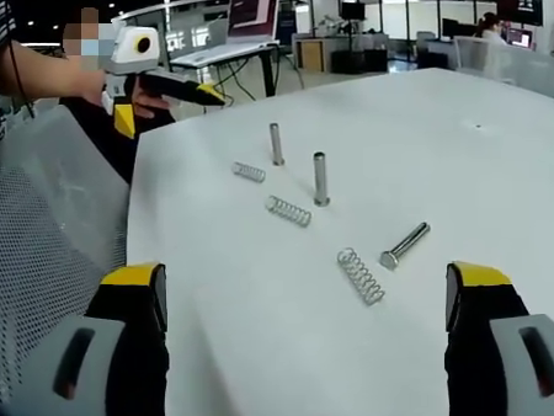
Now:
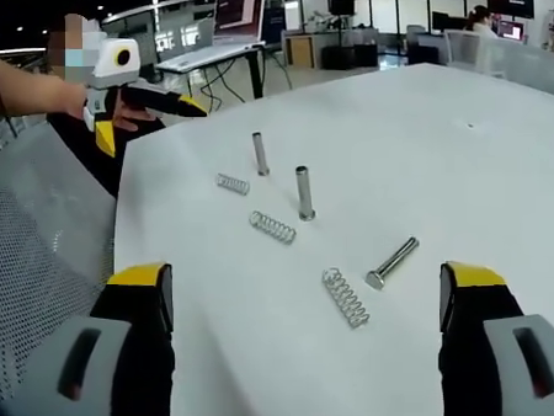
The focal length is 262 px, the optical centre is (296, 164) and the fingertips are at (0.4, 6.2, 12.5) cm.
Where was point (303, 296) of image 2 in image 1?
[317, 276]
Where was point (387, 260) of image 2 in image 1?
[400, 242]
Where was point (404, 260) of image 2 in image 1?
[417, 243]
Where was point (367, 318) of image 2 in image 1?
[382, 295]
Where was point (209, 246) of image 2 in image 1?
[225, 229]
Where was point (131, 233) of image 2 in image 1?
[144, 217]
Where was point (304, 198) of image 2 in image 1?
[320, 185]
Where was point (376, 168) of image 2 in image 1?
[387, 160]
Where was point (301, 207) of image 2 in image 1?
[316, 194]
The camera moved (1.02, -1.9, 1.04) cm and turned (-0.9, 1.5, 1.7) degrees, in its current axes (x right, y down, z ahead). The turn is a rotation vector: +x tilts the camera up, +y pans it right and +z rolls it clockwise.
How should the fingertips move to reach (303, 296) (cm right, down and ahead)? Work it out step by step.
Same point in image 1: (317, 276)
Lens distortion: too large to triangulate
Depth by eye ≈ 18.9 cm
Right of the camera ≈ 0.5 cm
Down from the camera ≈ 10.5 cm
From the fingertips = (right, down, depth) − fingertips = (0.5, 10.5, 18.9) − (0.4, 6.2, 12.5) = (0.1, 4.3, 6.4) cm
Between the fingers? no
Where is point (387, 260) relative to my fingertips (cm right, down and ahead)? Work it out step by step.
Same point in image 1: (400, 242)
Lens distortion: too large to triangulate
Depth by eye ≈ 21.1 cm
Right of the camera ≈ 8.0 cm
Down from the camera ≈ 8.5 cm
From the fingertips = (right, down, depth) − fingertips = (8.0, 8.5, 21.1) − (0.4, 6.2, 12.5) = (7.6, 2.3, 8.6) cm
Between the fingers? no
